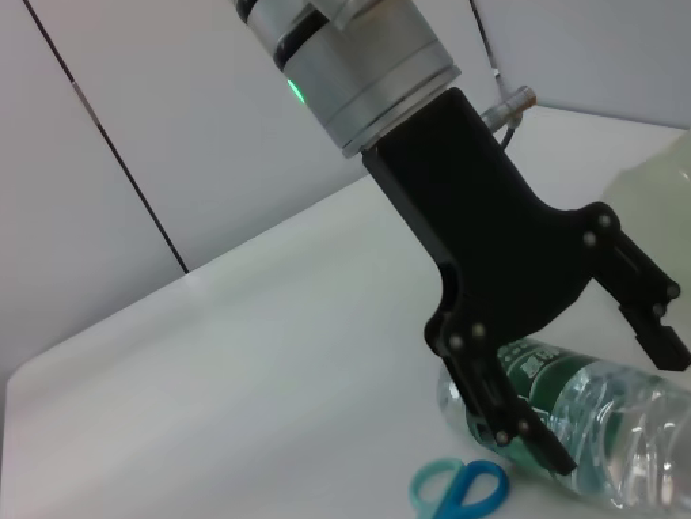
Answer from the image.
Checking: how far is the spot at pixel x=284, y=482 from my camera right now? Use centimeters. 47.8
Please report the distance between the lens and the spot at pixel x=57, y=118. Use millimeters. 794
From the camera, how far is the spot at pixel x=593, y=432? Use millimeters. 327
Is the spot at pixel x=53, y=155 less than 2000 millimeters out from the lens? Yep
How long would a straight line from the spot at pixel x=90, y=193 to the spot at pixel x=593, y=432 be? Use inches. 24.4
